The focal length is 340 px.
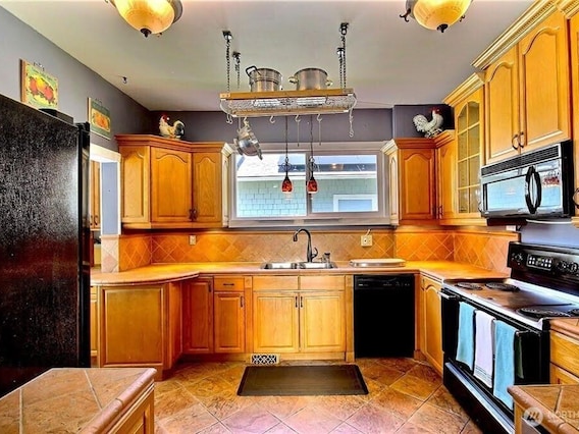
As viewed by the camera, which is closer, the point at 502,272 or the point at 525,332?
the point at 525,332

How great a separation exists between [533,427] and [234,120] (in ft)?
11.8

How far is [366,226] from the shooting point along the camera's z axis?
380 cm

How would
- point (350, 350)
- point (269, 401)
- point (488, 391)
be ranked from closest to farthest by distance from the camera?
point (488, 391) → point (269, 401) → point (350, 350)

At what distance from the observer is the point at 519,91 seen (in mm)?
2021

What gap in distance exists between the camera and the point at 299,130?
383cm

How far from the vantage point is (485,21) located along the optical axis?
2.15m

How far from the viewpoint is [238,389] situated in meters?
2.67

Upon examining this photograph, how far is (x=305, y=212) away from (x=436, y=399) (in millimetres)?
2154

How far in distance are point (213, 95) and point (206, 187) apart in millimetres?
926

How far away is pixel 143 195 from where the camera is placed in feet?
10.7

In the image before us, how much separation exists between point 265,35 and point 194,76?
914mm

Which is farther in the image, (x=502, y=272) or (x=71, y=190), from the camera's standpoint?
(x=502, y=272)

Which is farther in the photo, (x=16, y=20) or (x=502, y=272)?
(x=502, y=272)

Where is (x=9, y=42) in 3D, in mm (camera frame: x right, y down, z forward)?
(-1647, -1030, 2032)

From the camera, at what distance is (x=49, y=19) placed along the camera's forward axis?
2129 mm

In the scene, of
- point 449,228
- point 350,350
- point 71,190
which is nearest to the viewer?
point 71,190

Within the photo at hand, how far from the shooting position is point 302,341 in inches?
123

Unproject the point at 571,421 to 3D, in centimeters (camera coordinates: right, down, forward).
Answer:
(72, 52, 85)

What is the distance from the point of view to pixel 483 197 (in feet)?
7.91

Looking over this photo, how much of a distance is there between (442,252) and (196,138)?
3.03m

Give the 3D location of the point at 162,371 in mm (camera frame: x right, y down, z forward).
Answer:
(-1054, 1284, 2837)

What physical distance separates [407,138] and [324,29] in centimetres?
174
